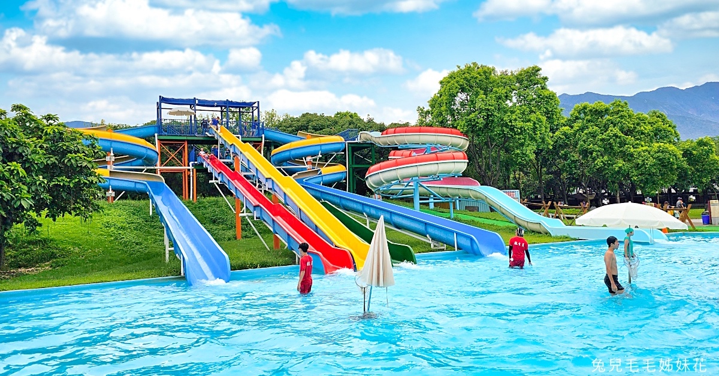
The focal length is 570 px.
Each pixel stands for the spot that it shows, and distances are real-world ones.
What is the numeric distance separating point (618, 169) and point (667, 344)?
99.5ft

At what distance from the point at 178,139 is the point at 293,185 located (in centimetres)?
1163

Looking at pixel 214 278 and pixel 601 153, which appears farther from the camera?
pixel 601 153

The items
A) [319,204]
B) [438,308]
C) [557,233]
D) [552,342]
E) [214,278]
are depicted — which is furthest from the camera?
[557,233]

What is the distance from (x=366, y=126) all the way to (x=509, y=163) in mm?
11901

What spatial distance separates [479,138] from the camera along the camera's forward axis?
3531 centimetres

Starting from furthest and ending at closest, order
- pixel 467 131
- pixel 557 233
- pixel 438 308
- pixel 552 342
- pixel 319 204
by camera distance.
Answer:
1. pixel 467 131
2. pixel 557 233
3. pixel 319 204
4. pixel 438 308
5. pixel 552 342

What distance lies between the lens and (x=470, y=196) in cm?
2800

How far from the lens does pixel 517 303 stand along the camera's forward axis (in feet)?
37.3

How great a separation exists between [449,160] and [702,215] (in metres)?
12.8

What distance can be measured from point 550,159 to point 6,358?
39.2 metres

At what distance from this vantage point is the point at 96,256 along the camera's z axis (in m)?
17.8

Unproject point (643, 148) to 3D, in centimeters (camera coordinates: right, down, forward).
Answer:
(1797, -252, 3584)

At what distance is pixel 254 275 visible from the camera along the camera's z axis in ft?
51.6

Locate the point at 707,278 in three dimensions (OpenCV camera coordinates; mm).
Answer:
(8280, 2157, 13477)

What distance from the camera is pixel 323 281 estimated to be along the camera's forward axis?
14359mm

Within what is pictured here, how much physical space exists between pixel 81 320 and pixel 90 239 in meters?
9.30

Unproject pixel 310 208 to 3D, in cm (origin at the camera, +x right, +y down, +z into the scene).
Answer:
(-168, 68, 1928)

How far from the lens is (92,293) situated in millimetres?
13336

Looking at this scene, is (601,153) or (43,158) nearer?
(43,158)

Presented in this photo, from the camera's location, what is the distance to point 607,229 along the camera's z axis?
75.2 ft

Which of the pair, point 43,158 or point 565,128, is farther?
point 565,128

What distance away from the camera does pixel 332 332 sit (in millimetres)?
9422
